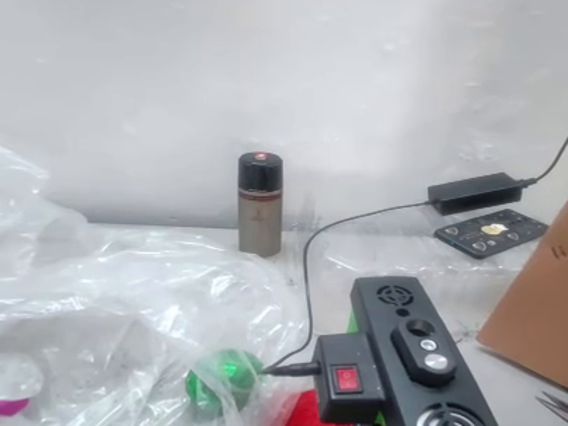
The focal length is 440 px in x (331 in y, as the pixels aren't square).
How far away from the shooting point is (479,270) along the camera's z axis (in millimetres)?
477

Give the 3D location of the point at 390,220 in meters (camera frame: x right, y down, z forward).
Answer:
(0.145, 0.015, 0.573)

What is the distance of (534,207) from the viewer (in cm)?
59.4

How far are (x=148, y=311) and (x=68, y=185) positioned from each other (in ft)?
1.709

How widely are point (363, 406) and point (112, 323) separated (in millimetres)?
400

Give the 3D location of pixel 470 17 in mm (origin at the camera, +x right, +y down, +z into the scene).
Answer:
(255, -347, 595)

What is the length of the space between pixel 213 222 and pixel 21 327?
37.9 centimetres

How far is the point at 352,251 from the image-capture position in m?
0.497

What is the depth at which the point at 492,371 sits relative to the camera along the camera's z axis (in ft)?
1.542

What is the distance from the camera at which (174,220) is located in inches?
33.11

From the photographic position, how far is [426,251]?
0.501m

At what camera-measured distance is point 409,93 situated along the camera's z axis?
0.665 meters

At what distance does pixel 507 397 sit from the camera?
43.4 centimetres

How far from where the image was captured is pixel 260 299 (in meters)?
0.430

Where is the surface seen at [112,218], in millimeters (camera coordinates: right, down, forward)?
(-300, 18, 824)

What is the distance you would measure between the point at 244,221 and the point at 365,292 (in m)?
0.388
